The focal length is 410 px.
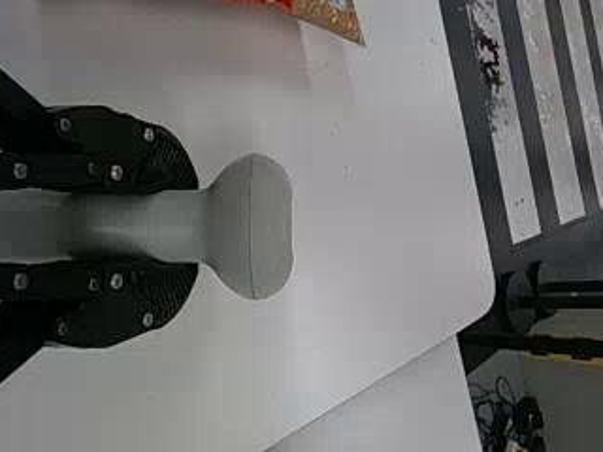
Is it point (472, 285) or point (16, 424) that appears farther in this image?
point (472, 285)

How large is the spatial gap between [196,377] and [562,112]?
11.219 ft

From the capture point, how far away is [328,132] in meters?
0.340

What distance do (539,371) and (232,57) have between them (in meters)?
2.258

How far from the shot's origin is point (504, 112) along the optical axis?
2.259 meters

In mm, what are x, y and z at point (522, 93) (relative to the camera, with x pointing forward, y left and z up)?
(2458, -1383, 831)

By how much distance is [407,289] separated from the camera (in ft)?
1.236

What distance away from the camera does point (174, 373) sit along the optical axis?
0.240m

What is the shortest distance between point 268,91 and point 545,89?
307.4 centimetres

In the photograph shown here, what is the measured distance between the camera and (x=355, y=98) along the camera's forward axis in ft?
1.198

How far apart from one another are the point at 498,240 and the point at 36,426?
2160 millimetres

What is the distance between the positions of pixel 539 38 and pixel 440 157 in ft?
10.018

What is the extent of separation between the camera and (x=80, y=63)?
0.754 ft

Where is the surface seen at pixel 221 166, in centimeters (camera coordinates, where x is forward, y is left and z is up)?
(27.5, 5.3, 3.9)

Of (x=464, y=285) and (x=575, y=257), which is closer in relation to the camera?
(x=464, y=285)

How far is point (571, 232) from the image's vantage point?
2.699 metres

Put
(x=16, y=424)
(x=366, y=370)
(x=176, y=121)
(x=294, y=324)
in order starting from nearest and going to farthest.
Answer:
(x=16, y=424)
(x=176, y=121)
(x=294, y=324)
(x=366, y=370)

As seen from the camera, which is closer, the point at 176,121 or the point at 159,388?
the point at 159,388

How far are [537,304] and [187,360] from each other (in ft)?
6.945

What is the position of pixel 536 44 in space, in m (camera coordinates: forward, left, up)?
(2.698, -1.616, 1.254)

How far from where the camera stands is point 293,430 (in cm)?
28.4

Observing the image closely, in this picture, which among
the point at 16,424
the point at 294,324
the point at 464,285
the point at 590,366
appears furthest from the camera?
the point at 590,366

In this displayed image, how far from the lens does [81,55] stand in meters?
0.231
